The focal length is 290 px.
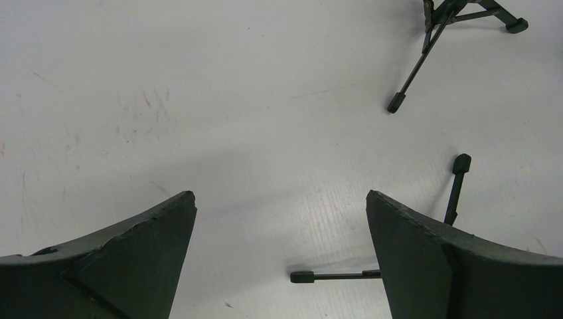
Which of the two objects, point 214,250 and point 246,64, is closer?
point 214,250

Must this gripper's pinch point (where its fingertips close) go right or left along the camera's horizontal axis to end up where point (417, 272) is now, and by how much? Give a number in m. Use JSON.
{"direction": "right", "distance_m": 0.045}

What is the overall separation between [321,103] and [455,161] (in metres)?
0.150

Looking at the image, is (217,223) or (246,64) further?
(246,64)

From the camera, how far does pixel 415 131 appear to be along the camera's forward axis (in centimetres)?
29.6

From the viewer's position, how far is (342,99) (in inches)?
11.57

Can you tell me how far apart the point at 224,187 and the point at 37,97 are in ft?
0.631

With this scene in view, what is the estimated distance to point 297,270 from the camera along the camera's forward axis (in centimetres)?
26.4

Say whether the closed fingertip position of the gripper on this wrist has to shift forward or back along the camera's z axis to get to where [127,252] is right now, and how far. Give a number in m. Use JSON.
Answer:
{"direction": "back", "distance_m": 0.066}

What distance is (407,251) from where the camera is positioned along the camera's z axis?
101 mm

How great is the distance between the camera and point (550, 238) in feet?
0.964

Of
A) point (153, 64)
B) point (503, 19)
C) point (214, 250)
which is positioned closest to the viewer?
point (214, 250)

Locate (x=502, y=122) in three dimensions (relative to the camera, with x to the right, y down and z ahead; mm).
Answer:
(236, -43, 309)

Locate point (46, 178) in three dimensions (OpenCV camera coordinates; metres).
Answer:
(-0.213, 0.014, 0.254)

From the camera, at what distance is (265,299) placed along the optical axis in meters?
0.257

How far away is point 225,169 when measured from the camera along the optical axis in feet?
0.889

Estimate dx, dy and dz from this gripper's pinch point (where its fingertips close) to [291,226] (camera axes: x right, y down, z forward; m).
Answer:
(0.008, 0.041, 0.120)

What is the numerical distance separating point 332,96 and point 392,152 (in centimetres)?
8.2

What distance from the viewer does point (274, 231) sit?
26.7 cm

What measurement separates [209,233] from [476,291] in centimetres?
22.8

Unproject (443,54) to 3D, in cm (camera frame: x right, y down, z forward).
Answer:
(17.4, -11.9, 31.4)

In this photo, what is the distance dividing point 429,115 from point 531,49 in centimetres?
15.6

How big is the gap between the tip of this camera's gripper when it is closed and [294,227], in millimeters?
127

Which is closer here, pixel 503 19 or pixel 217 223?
pixel 217 223

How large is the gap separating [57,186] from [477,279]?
31.1 cm

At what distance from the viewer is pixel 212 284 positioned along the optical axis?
0.254 meters

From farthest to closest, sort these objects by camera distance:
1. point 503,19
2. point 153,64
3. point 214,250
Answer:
point 503,19 > point 153,64 > point 214,250
